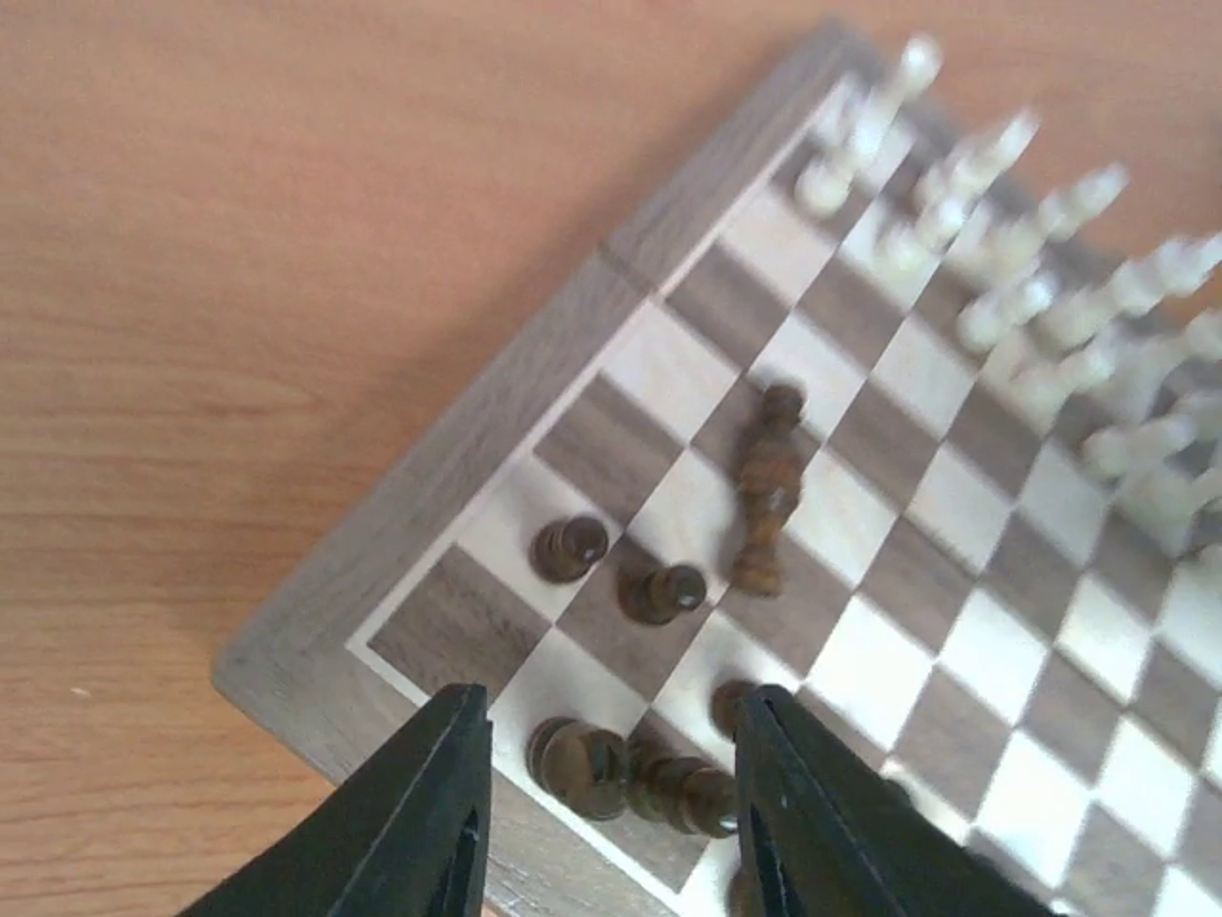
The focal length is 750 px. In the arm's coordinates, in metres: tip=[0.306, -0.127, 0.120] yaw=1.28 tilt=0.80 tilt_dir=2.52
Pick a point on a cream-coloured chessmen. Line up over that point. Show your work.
Cream-coloured chessmen: at (825, 186)
Spot straight below the gripper: (501, 720)
Gap right in the picture ≈ 0.091 m
Gap up in the picture ≈ 0.154 m
Picture right, in the arm's axes = (cos(yaw), sin(yaw)) = (cos(1.28), sin(1.28)) = (0.287, 0.958)
Picture up, in the arm's axes = (-sin(yaw), cos(yaw)) = (-0.958, 0.287)
Move = gap right × picture right + gap up × picture up = 0.091 × (0.287, 0.958) + 0.154 × (-0.958, 0.287) = (-0.121, 0.131) m
New position = tip + move = (0.306, -0.127) + (-0.121, 0.131) = (0.185, 0.004) m
Distance to move = √((-0.121)² + 0.131²) = 0.178 m
Lined up before moving (within 0.02 m)? 0.178 ≥ 0.02, so no
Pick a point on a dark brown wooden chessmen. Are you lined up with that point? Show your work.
Dark brown wooden chessmen: at (770, 472)
Spot straight below the gripper: (501, 720)
Gap right in the picture ≈ 0.064 m
Gap up in the picture ≈ 0.060 m
Picture right, in the arm's axes = (cos(yaw), sin(yaw)) = (cos(1.28), sin(1.28)) = (0.287, 0.958)
Picture up, in the arm's axes = (-sin(yaw), cos(yaw)) = (-0.958, 0.287)
Move = gap right × picture right + gap up × picture up = 0.064 × (0.287, 0.958) + 0.060 × (-0.958, 0.287) = (-0.039, 0.079) m
New position = tip + move = (0.306, -0.127) + (-0.039, 0.079) = (0.267, -0.048) m
Distance to move = √((-0.039)² + 0.079²) = 0.088 m
Lined up (within 0.02 m)? 0.088 ≥ 0.02, so no
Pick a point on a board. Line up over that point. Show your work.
Board: at (1007, 644)
Spot straight below the gripper: (501, 720)
Gap right in the picture ≈ 0.146 m
Gap up in the picture ≈ 0.020 m
Picture right, in the arm's axes = (cos(yaw), sin(yaw)) = (cos(1.28), sin(1.28)) = (0.287, 0.958)
Picture up, in the arm's axes = (-sin(yaw), cos(yaw)) = (-0.958, 0.287)
Move = gap right × picture right + gap up × picture up = 0.146 × (0.287, 0.958) + 0.020 × (-0.958, 0.287) = (0.023, 0.146) m
New position = tip + move = (0.306, -0.127) + (0.023, 0.146) = (0.329, 0.019) m
Distance to move = √(0.023² + 0.146²) = 0.148 m
Lined up before moving (within 0.02 m)? 0.148 ≥ 0.02, so no
